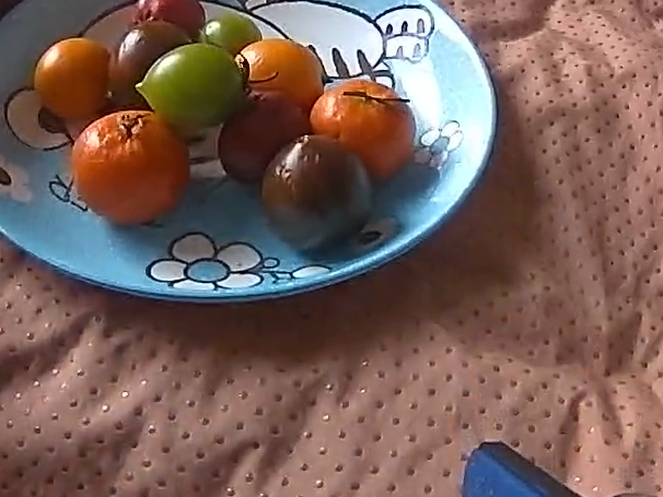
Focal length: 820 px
1. Sorting the green fruit at 193,86 and the dark fruit at 314,185 by pixel x in descending order, which comes first, the green fruit at 193,86 or the dark fruit at 314,185?
The dark fruit
2. Suppose a tracker confused the two and placed the dark fruit at 314,185 at the green fruit at 193,86's location. In the image, is its error toward the left or right?
Left
